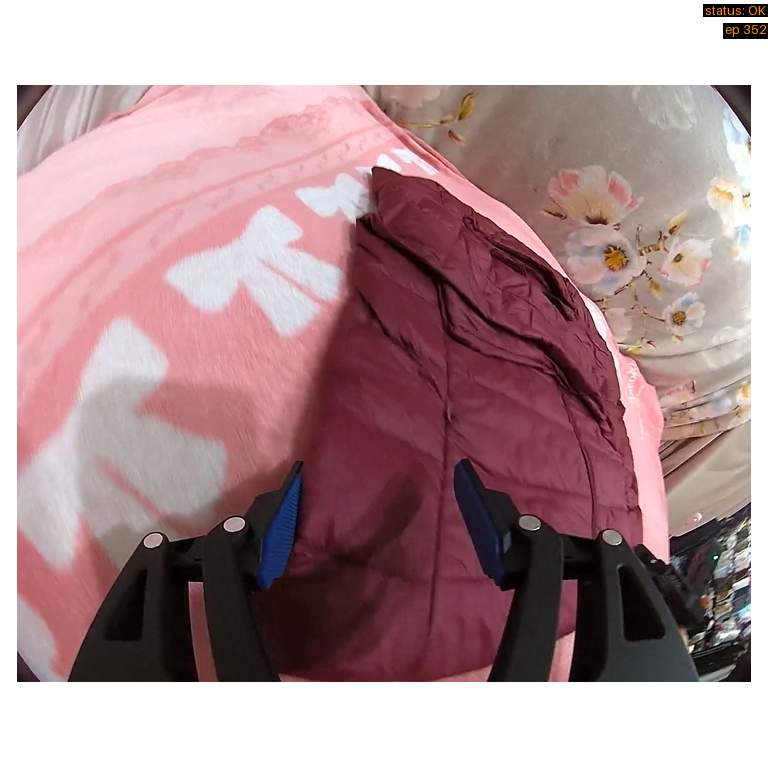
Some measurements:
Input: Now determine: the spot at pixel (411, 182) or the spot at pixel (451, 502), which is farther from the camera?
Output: spot at pixel (411, 182)
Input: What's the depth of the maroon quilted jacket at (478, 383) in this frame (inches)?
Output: 8.1
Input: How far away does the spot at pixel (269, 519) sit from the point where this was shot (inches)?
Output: 3.0
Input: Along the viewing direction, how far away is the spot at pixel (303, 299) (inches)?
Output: 6.9
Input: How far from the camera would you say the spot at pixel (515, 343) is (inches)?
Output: 10.4
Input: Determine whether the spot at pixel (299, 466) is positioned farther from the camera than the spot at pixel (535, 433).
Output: no
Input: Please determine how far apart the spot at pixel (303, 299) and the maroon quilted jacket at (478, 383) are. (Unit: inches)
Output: 5.2
